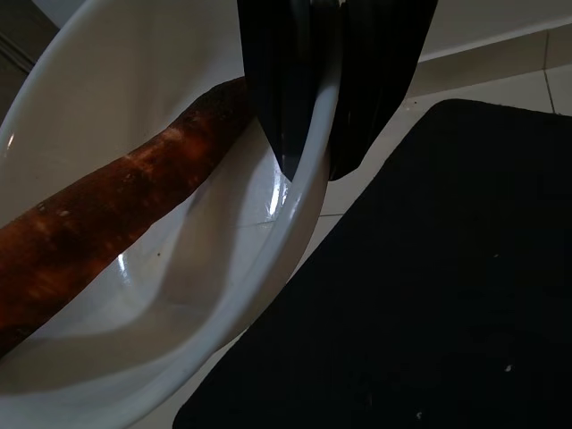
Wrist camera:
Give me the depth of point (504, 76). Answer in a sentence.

Point (504, 76) appears at a camera distance of 866 mm.

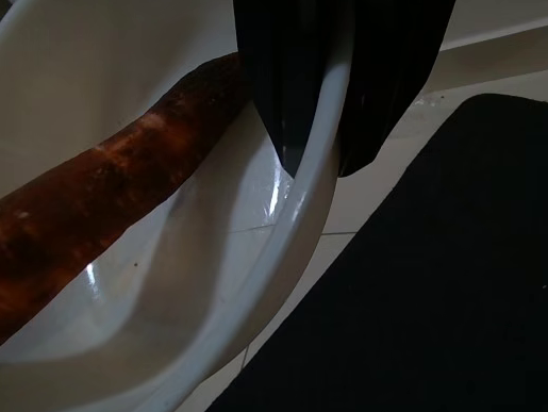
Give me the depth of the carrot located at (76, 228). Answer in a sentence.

The carrot located at (76, 228) appears at a camera distance of 107 mm.

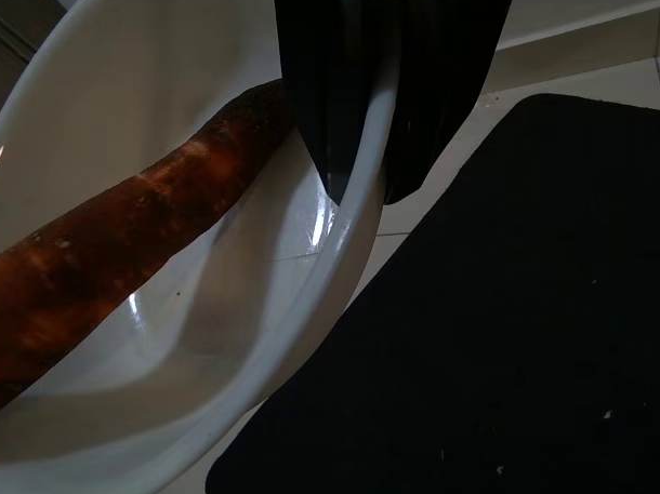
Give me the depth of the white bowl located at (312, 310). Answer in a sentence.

The white bowl located at (312, 310) appears at a camera distance of 68 mm.

